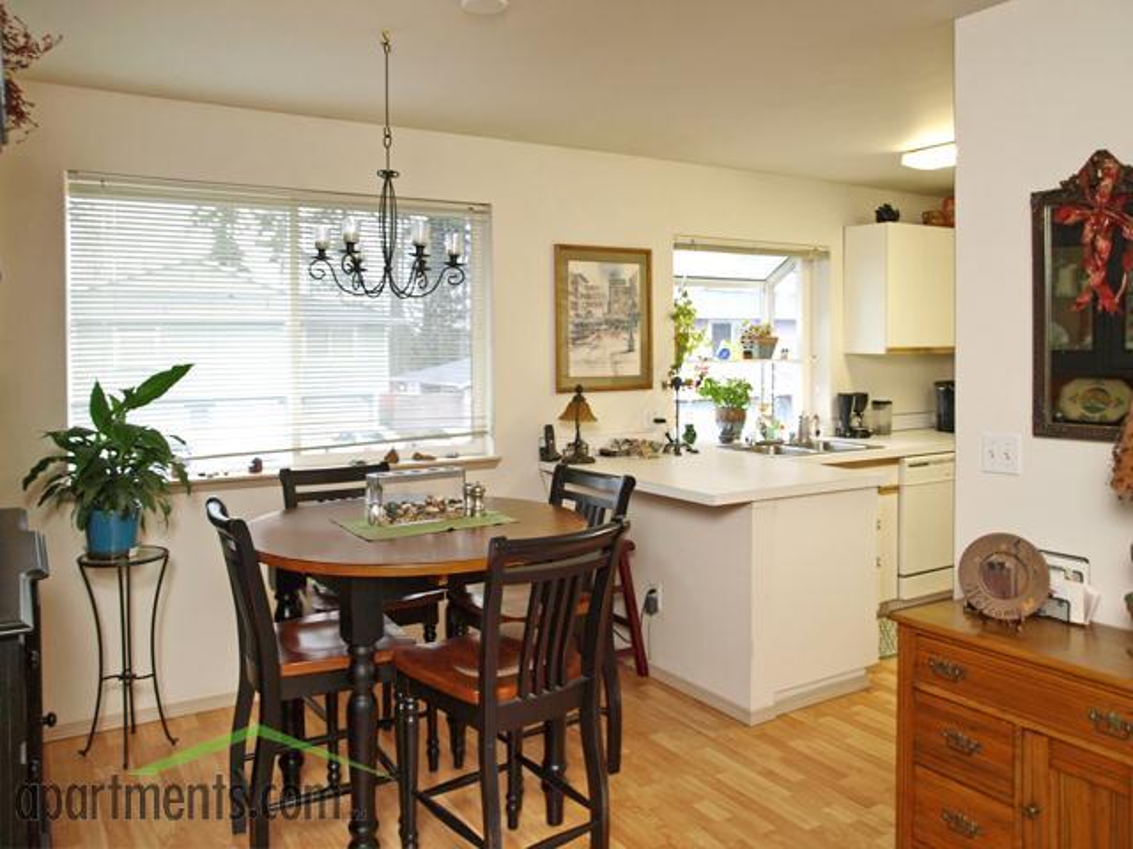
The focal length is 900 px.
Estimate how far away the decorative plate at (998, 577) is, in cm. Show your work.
Endpoints: (957, 577), (1050, 577)
Actual size ≈ 24.3 cm
Apparent size = 1050 − 957 = 93 px
Distance = focal length × actual size / apparent size = 900 × 24.3 / 93 = 235.2 cm
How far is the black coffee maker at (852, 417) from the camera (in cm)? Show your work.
Endpoints: (851, 391), (851, 437)
Actual size ≈ 27.3 cm
Apparent size = 437 − 391 = 46 px
Distance = focal length × actual size / apparent size = 900 × 27.3 / 46 = 534.1 cm
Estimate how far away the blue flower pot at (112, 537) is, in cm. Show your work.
Endpoints: (84, 532), (139, 532)
Actual size ≈ 19.3 cm
Apparent size = 139 − 84 = 55 px
Distance = focal length × actual size / apparent size = 900 × 19.3 / 55 = 315.8 cm
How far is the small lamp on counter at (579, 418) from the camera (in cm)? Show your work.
Endpoints: (577, 385), (577, 464)
Actual size ≈ 38.0 cm
Apparent size = 464 − 385 = 79 px
Distance = focal length × actual size / apparent size = 900 × 38.0 / 79 = 432.9 cm
